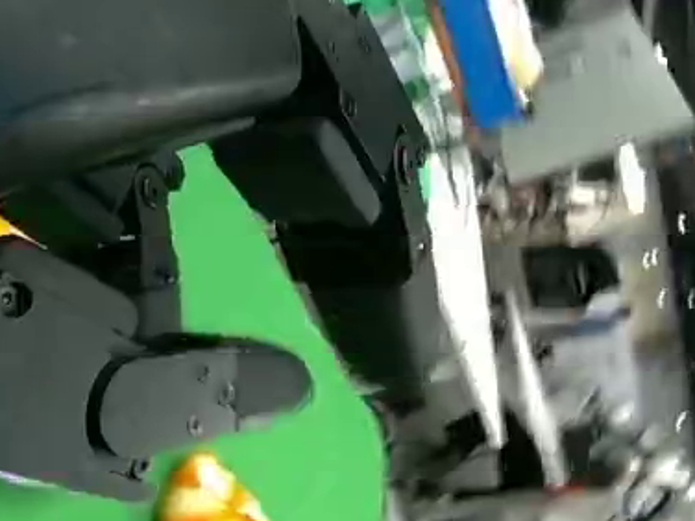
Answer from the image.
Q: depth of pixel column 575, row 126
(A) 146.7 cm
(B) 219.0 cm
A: (A)
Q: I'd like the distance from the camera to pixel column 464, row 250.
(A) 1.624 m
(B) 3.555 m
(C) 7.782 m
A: (A)
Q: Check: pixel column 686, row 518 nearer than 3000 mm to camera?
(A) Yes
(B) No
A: (A)
